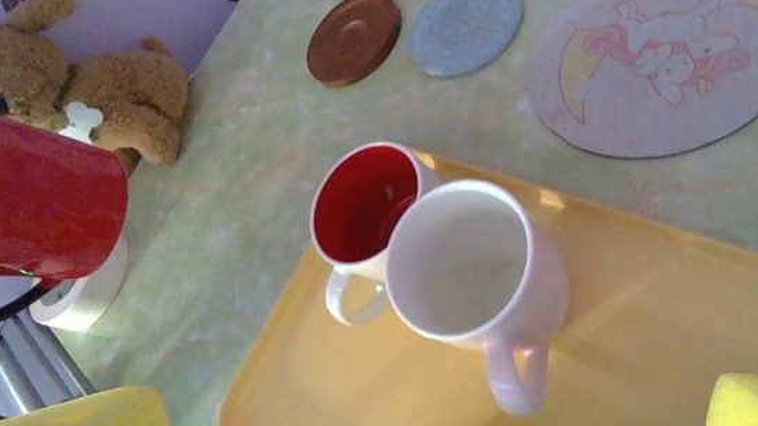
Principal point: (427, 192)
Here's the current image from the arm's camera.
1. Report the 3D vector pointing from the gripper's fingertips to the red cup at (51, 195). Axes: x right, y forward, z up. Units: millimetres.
(-201, 193, 35)
